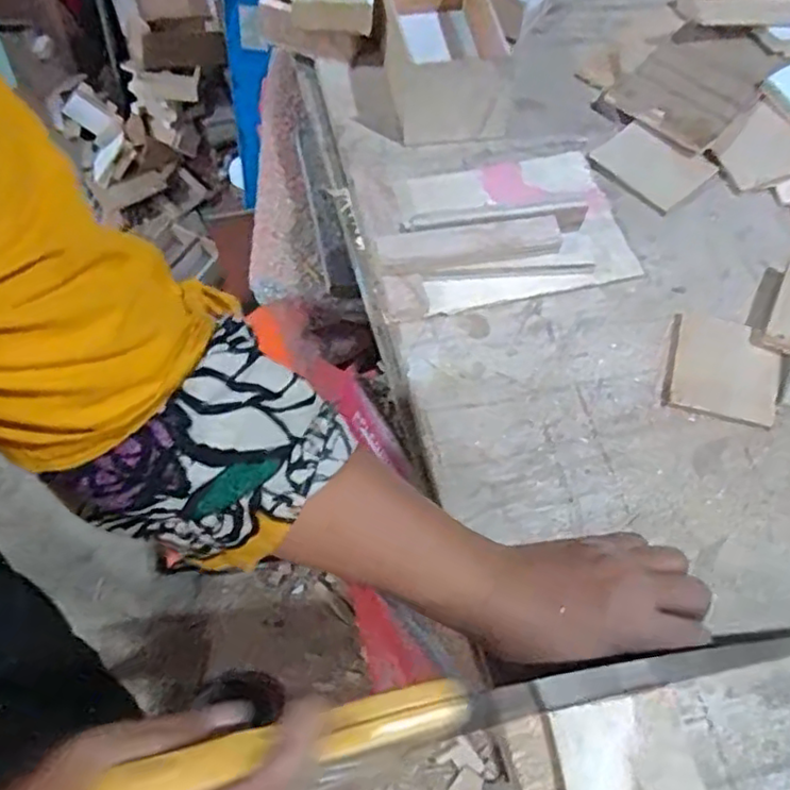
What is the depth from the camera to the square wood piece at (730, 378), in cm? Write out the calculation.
Opposite edges: (668, 358), (780, 382)
Actual size across the line of sight ≈ 8.3 cm
Apparent size = √((780 - 668)² + (382 - 358)²) = 115 px
Focal length ≈ 680 px
Depth = focal length × actual size / apparent size = 680 × 8.3 / 115 = 49.1 cm
